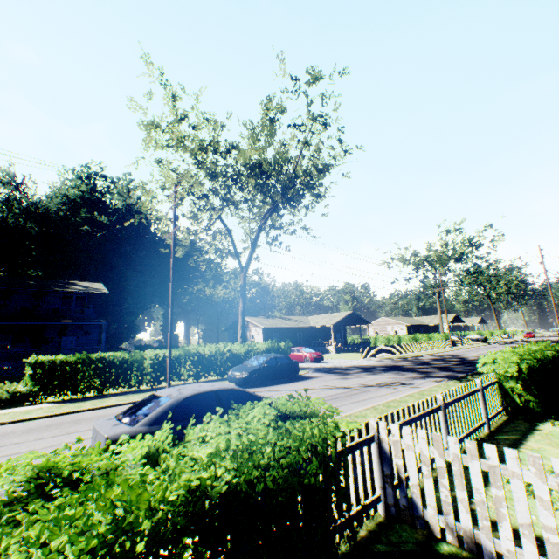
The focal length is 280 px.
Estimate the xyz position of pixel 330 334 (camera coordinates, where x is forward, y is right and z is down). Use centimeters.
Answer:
(5138, 939, 1003)

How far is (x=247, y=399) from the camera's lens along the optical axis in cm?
652

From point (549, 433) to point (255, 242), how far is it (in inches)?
843

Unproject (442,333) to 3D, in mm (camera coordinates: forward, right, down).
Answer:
(47312, 27574, 9093)

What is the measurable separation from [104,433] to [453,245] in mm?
59257

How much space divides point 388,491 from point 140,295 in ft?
209

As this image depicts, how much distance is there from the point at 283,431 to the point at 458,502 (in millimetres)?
2540

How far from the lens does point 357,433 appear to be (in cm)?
415

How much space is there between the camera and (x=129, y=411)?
18.7 ft

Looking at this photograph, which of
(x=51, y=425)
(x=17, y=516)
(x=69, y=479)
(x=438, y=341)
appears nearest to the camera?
(x=17, y=516)

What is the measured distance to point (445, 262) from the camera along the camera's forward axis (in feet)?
148

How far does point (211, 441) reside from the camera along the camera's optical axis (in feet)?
7.81

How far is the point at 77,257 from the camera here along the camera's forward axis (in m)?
49.8

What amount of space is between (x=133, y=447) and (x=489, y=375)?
9.64 m

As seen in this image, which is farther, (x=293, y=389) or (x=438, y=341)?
(x=438, y=341)

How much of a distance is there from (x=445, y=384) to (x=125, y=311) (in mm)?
50139

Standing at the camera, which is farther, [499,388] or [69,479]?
[499,388]

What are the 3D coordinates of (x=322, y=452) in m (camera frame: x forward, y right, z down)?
(2.75, 0.43, 1.70)

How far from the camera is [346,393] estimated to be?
13.0 meters

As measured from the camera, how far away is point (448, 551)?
339cm

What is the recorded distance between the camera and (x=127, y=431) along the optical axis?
4930 millimetres

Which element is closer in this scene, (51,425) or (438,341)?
(51,425)

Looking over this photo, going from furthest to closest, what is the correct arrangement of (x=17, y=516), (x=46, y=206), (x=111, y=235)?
(x=46, y=206) → (x=111, y=235) → (x=17, y=516)
